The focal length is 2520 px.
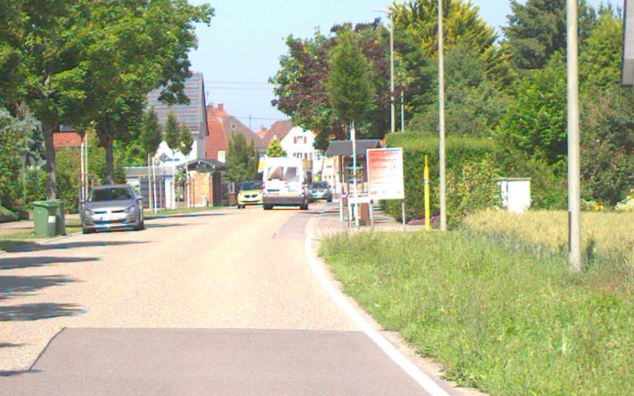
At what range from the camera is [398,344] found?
74.4 ft

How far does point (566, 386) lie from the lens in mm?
15919

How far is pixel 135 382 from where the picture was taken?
18.2 metres

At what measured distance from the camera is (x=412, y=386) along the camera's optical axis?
18103 mm

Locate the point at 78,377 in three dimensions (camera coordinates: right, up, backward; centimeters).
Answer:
(-177, -133, -1868)

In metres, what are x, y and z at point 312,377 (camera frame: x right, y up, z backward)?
(-0.04, -1.33, -18.75)

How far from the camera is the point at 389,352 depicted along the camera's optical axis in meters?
21.5

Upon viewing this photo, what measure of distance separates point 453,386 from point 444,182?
44.7 metres

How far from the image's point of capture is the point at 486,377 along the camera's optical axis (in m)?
17.9

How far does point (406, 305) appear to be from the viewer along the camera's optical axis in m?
27.4

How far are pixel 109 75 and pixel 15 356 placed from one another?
58.0 metres

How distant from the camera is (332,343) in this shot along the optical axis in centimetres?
2278

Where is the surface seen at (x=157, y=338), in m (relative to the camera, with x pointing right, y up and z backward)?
(-1.46, -1.28, -23.14)

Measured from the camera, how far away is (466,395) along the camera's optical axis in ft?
56.8
